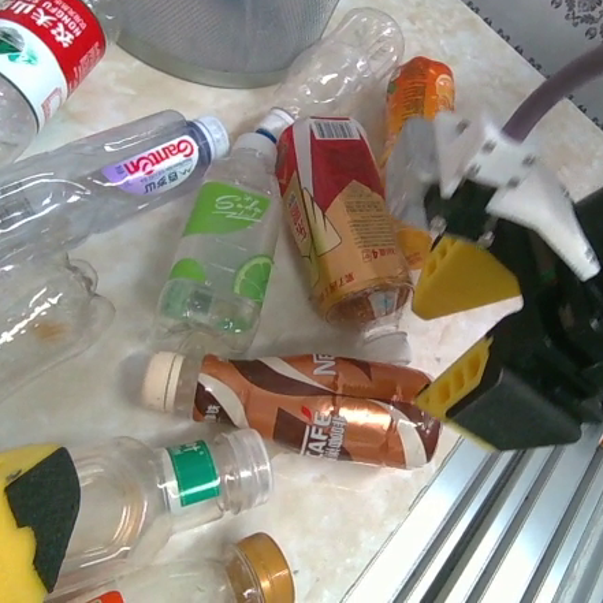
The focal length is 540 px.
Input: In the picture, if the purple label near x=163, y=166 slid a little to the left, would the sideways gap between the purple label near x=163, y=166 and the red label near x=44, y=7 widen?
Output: no
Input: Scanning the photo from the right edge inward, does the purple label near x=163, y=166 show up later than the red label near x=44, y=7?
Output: no
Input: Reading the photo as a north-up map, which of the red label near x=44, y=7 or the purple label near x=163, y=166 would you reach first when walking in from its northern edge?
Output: the red label
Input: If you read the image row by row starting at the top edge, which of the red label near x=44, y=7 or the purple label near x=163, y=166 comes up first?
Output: the red label
